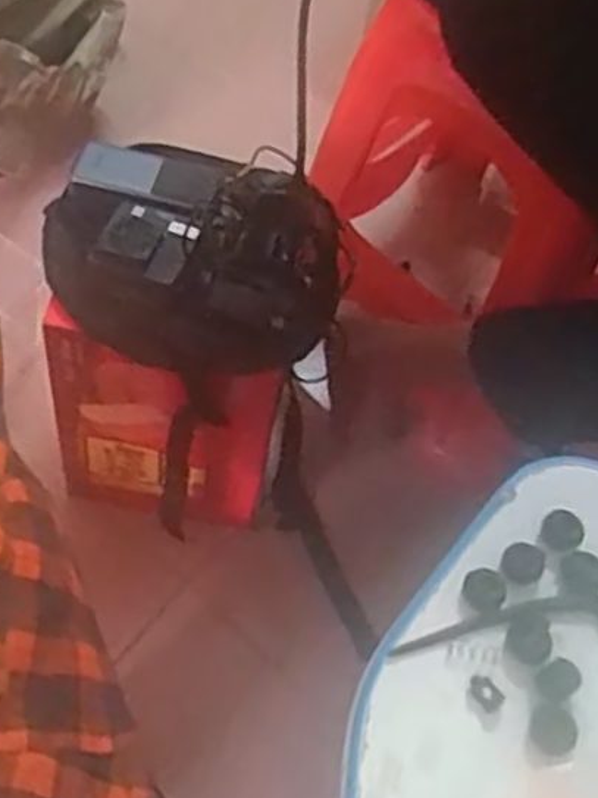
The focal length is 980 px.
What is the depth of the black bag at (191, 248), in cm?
83.7
